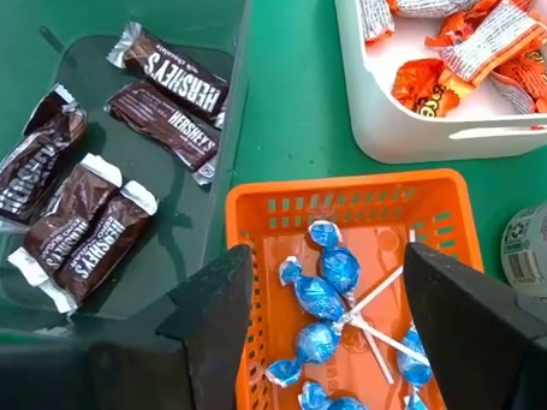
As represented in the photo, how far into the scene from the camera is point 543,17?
234mm

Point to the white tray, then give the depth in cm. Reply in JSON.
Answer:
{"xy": [410, 113], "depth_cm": 16.5}

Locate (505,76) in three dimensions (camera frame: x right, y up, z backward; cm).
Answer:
(14.2, 7.9, -23.1)

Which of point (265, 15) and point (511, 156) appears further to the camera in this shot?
point (265, 15)

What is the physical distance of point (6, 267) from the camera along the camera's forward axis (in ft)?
0.73

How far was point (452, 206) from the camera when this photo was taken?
18.2 centimetres

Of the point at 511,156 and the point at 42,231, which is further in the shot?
the point at 511,156

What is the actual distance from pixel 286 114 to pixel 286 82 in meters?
0.02

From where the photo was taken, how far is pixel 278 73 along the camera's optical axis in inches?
10.18

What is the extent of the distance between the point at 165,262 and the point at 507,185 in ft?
0.70

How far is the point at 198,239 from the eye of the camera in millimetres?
230

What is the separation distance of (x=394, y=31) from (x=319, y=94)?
67 mm

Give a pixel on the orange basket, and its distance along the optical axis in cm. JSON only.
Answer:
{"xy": [265, 221], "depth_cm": 20.8}

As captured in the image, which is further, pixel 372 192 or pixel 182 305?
pixel 372 192

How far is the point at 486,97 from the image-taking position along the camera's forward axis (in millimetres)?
245

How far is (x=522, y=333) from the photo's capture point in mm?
59

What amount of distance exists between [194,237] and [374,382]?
12.9 cm

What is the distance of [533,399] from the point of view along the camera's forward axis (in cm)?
5.7

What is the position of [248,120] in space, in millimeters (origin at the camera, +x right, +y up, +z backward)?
(-16, 54, -250)
